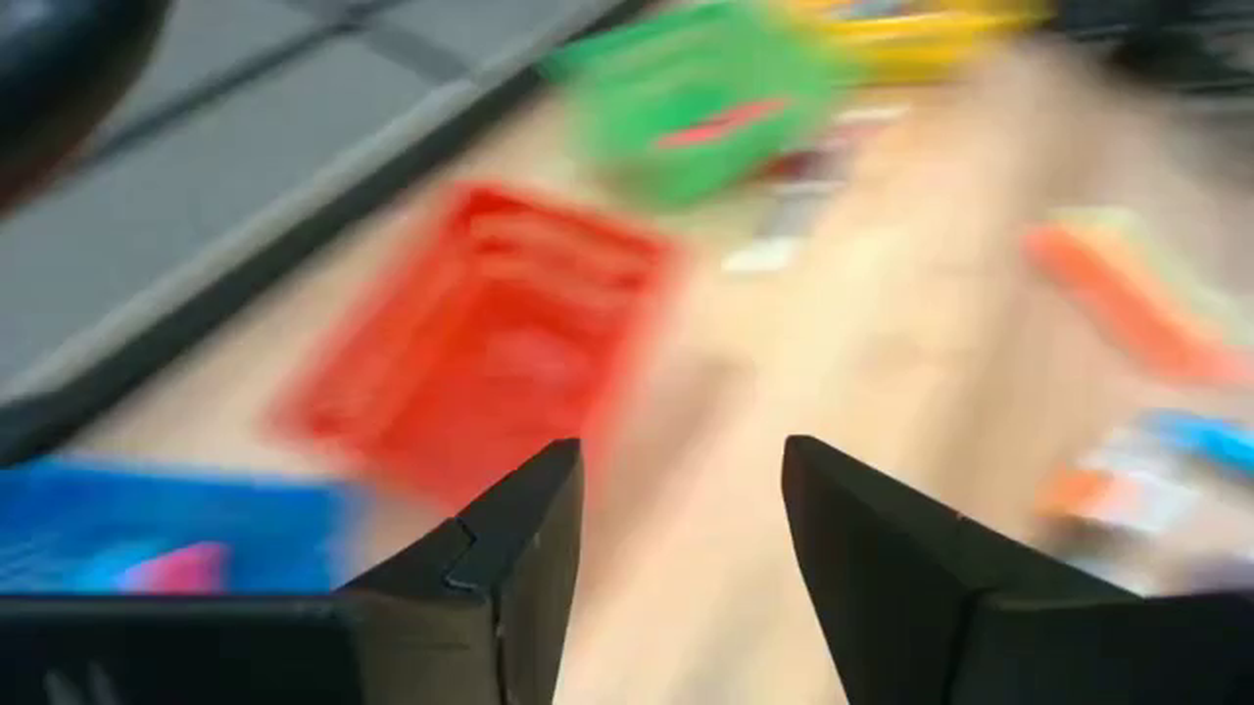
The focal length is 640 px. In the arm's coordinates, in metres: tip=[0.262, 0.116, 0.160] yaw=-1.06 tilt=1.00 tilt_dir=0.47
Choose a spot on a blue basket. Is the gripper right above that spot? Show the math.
Blue basket: at (93, 512)
Where the gripper would land: (629, 672)
Error right in the picture ≈ -0.192 m
Error up in the picture ≈ 0.038 m
Picture right, in the arm's axes = (cos(yaw), sin(yaw)) = (cos(-1.06), sin(-1.06)) = (0.489, -0.872)
Picture up, in the arm's axes = (-sin(yaw), cos(yaw)) = (0.872, 0.489)
Move = error right × picture right + error up × picture up = -0.192 × (0.489, -0.872) + 0.038 × (0.872, 0.489) = (-0.061, 0.186) m
Target = tip + move = (0.262, 0.116) + (-0.061, 0.186) = (0.201, 0.302) m
Distance to move = √((-0.061)² + 0.186²) = 0.196 m
Lined up (within 0.02 m)? 0.196 ≥ 0.02, so no
